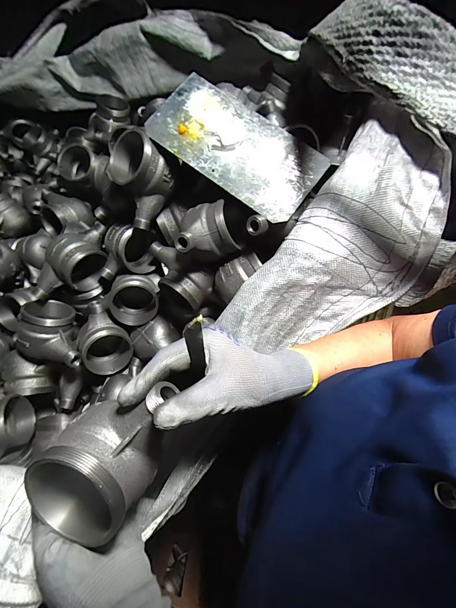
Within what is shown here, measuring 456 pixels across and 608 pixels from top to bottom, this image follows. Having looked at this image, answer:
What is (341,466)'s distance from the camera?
199 mm

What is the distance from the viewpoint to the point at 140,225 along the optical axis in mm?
454

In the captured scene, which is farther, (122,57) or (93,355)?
(122,57)

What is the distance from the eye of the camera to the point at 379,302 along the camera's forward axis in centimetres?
35.2

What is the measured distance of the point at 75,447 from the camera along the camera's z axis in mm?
206

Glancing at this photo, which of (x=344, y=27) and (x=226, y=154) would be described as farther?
(x=226, y=154)

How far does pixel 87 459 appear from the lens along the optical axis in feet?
0.649

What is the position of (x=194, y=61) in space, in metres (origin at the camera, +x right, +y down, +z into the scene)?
(-0.070, -0.501, 0.597)

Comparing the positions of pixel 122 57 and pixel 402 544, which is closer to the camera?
pixel 402 544

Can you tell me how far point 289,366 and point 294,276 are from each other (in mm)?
121

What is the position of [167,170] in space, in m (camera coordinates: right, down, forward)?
(-0.089, -0.196, 0.423)

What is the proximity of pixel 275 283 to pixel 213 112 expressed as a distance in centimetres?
27.0

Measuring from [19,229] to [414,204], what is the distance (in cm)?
77.3

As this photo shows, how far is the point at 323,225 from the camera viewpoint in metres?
0.349

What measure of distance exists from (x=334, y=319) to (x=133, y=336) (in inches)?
13.87

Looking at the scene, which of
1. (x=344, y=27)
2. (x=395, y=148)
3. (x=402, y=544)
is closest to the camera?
(x=402, y=544)

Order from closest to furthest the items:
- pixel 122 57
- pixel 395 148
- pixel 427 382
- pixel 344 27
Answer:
pixel 427 382
pixel 344 27
pixel 395 148
pixel 122 57

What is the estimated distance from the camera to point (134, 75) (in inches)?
26.25

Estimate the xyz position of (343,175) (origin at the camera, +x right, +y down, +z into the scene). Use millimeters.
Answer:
(146, -163, 364)

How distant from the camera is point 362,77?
0.264m

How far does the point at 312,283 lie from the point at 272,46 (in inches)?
16.32

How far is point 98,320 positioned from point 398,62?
50.0cm

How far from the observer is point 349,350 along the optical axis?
0.310 meters
